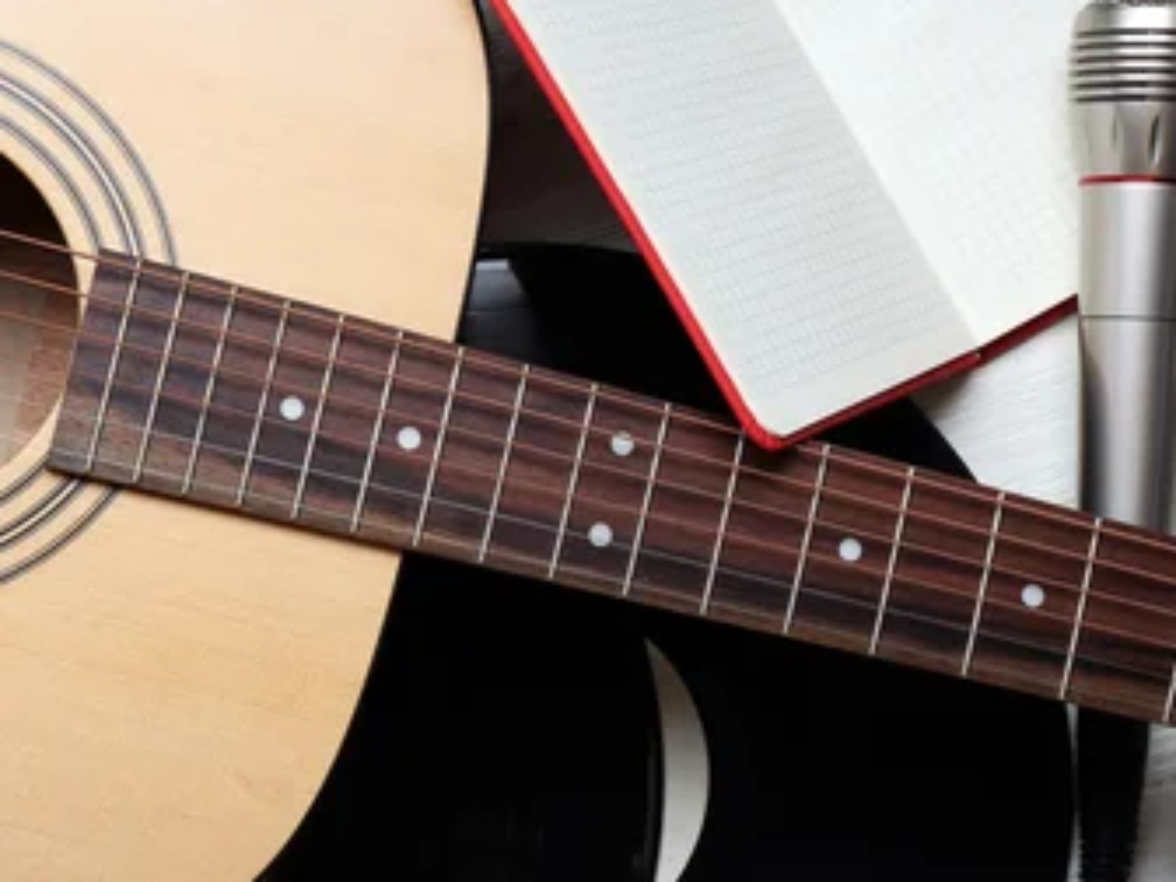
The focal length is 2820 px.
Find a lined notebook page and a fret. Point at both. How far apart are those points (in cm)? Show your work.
Lined notebook page: at (698, 99), depth ≈ 76.4 cm
Fret: at (295, 421), depth ≈ 70.3 cm
Offset across the image ≈ 13.9 cm
Depth offset = 76.4 - 70.3 = 6.1 cm
Distance = sqrt(offset across the image^2 + depth offset^2) = sqrt(13.9^2 + 6.1^2) = 15.2 cm
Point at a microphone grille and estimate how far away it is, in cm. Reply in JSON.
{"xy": [1149, 50], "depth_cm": 76.7}
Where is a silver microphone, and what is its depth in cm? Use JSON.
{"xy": [1142, 236], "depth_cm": 77.7}
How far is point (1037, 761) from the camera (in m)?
0.81
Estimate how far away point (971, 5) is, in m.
0.81
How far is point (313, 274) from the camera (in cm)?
70.9
